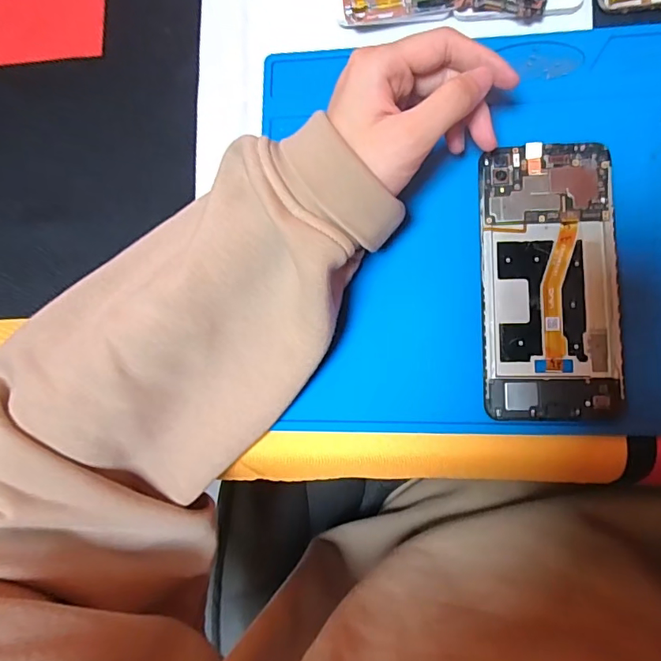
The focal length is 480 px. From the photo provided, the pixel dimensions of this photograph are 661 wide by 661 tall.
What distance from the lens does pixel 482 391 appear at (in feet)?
0.826

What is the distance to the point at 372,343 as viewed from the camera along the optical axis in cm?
27.1

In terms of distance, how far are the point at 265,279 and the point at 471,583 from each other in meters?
0.248

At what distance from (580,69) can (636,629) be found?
337mm

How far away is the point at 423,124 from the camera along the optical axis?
0.208 m

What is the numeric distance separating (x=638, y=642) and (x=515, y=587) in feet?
0.248

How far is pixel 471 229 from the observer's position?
0.853 feet

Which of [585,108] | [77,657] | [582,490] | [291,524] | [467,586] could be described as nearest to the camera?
[77,657]

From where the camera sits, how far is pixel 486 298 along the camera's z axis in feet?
0.831

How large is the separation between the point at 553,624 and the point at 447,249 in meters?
0.242

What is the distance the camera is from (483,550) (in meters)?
0.340

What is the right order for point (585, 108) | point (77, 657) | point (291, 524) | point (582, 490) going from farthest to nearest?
point (291, 524) > point (582, 490) > point (585, 108) > point (77, 657)

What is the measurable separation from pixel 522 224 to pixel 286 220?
129 mm

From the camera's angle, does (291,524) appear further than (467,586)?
Yes

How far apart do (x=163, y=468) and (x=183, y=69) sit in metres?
0.243

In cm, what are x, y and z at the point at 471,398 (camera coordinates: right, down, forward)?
(7.8, 3.7, 25.5)

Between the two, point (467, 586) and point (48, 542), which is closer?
point (48, 542)

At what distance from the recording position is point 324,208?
0.221 metres

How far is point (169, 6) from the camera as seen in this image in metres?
0.323

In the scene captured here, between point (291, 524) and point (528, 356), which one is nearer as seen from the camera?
point (528, 356)

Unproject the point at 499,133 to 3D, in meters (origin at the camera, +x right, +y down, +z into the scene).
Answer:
(0.095, -0.110, 0.255)

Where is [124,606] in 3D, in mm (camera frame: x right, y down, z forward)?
(-104, 143, 274)

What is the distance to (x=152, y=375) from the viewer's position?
0.835ft
